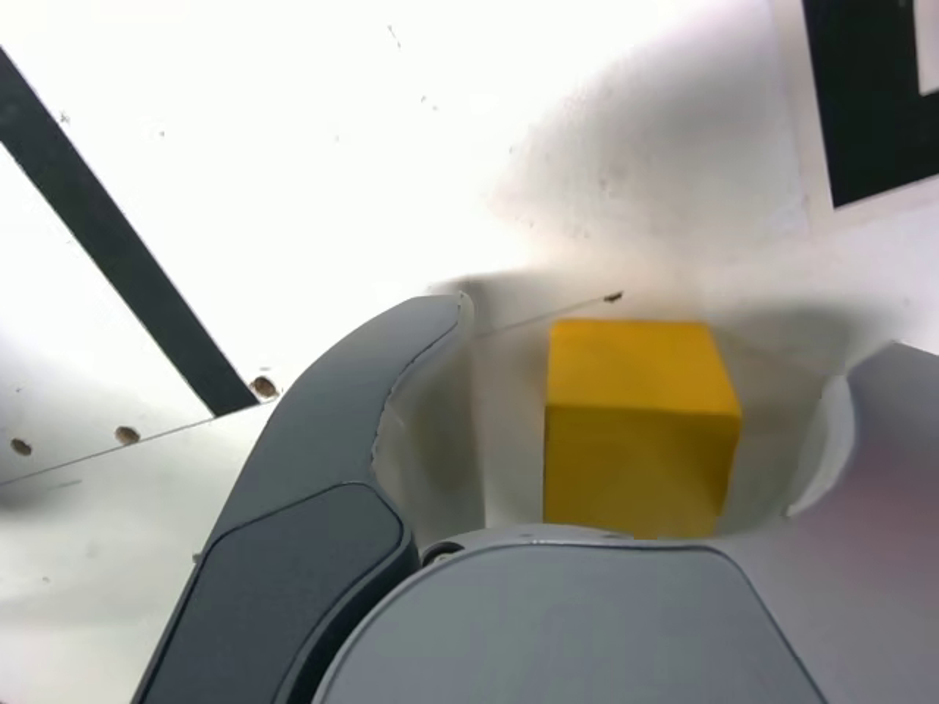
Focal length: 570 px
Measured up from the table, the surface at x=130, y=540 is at 0.0 cm.
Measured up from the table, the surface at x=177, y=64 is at 0.0 cm.
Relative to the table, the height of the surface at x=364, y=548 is 9.4 cm.
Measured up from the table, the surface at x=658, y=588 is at 9.9 cm.
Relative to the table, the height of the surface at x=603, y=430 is 4.3 cm.
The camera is 13.7 cm above the table.
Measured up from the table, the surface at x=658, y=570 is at 9.7 cm.
